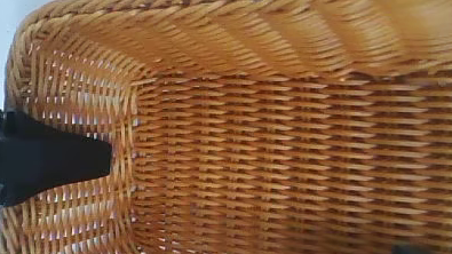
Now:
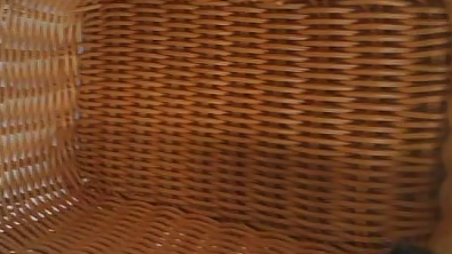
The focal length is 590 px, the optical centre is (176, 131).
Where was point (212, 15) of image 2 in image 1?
[271, 90]
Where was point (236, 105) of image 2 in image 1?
[301, 181]
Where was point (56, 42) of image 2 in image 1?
[112, 115]
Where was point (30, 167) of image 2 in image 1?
[88, 241]
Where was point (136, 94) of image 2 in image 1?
[195, 167]
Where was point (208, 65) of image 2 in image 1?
[269, 140]
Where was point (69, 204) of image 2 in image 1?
out of view
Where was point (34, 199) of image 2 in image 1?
out of view
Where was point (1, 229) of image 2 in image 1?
out of view
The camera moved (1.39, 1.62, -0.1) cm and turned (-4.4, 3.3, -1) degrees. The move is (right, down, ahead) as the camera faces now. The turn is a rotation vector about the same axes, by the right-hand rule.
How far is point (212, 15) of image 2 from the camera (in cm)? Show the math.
In image 1: (271, 90)
Lens distortion: small
Corrected for the turn = (271, 90) rotated by (4.4, -3.3, 1) degrees = (238, 46)
Disparity in y = 46 − 15 = 31 px
Pixels from centre = 46 − 131 = -85 px
Depth = (focal length × move down − pixels from centre × move ahead) ÷ disparity = (590 × 1.62 − (-85) × (-0.1)) ÷ 31 = (955.8 − 8.5) ÷ 31 = 947.3 ÷ 31 = 30.6 cm
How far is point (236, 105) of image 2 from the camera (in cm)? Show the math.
In image 1: (301, 181)
Lens distortion: small
Corrected for the turn = (301, 181) rotated by (4.4, -3.3, 1) degrees = (265, 137)
Disparity in y = 137 − 105 = 32 px
Pixels from centre = 137 − 131 = 6 px
Depth = (focal length × move down − pixels from centre × move ahead) ÷ disparity = (590 × 1.62 − 6 × (-0.1)) ÷ 32 = (955.8 − (-0.6)) ÷ 32 = 956.4 ÷ 32 = 29.9 cm
